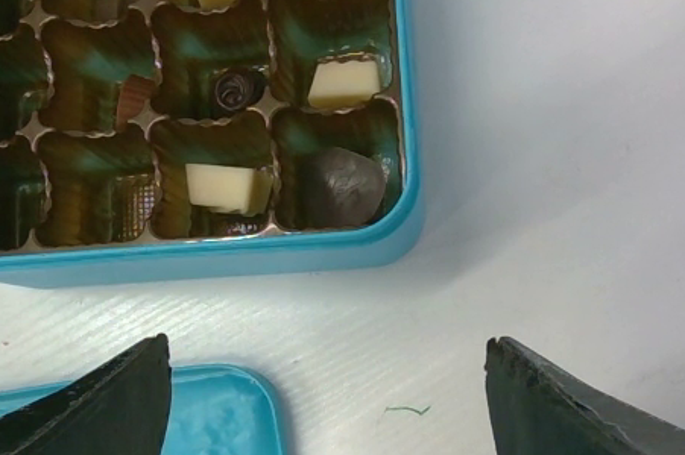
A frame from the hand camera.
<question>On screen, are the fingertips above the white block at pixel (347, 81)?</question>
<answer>nope</answer>
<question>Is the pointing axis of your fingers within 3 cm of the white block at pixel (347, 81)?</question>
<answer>yep</answer>
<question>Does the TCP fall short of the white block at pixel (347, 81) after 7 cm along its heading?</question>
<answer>yep</answer>
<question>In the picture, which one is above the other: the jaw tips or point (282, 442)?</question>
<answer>the jaw tips</answer>
